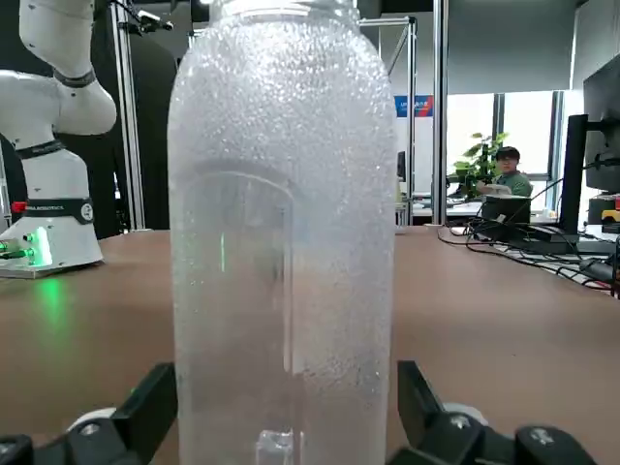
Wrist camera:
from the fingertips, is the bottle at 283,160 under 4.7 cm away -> no
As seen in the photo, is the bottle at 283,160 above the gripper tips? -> yes
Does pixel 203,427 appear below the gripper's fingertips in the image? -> yes
